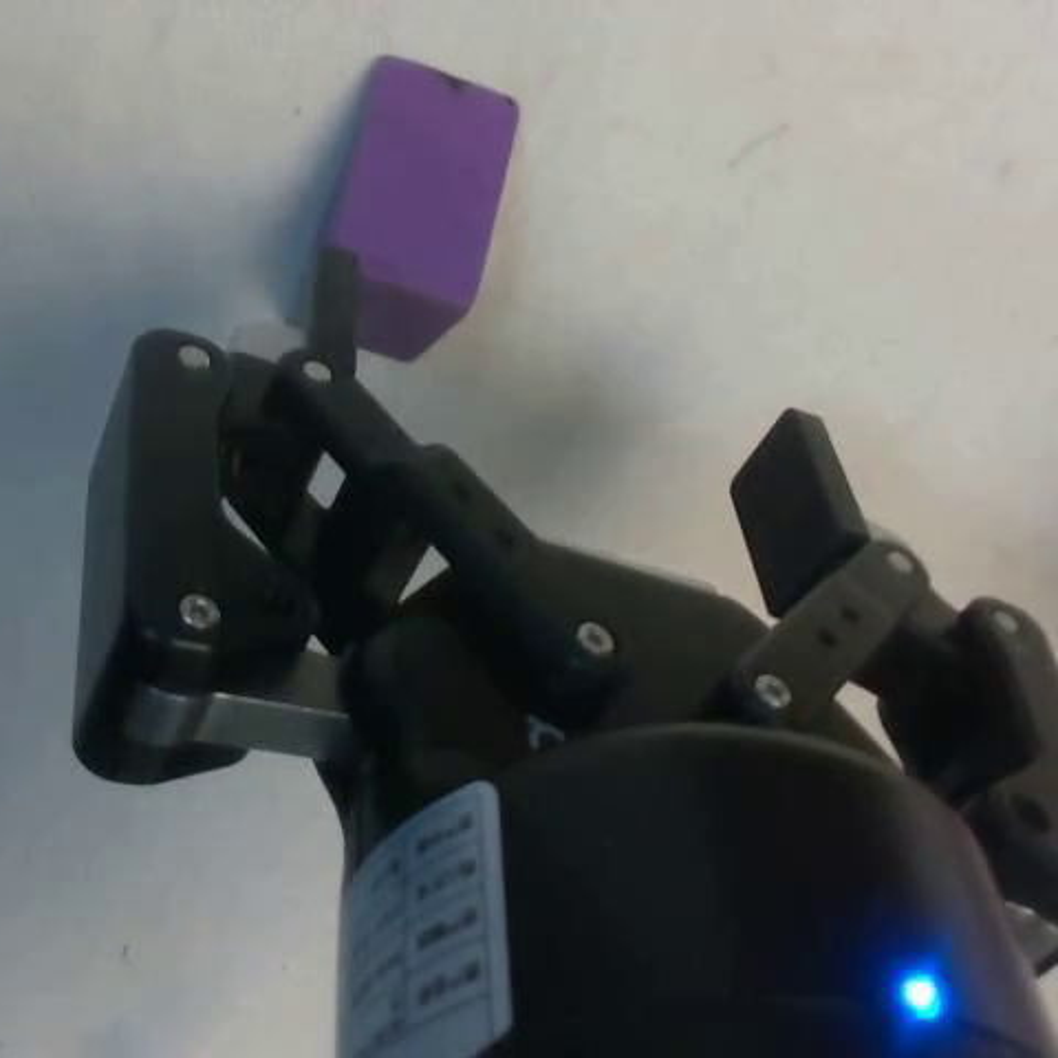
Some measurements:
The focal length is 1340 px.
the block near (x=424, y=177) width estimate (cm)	3
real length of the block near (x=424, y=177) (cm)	6
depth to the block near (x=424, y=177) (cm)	25
